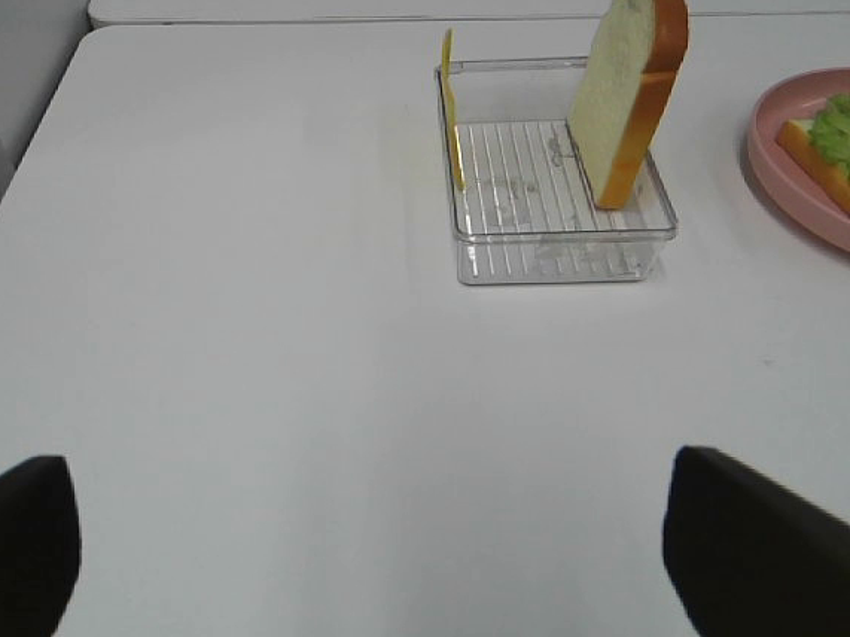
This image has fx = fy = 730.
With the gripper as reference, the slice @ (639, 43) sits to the right.
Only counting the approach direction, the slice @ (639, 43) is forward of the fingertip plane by 37.3 centimetres.
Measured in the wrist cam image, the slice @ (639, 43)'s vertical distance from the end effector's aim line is 6.4 centimetres up.
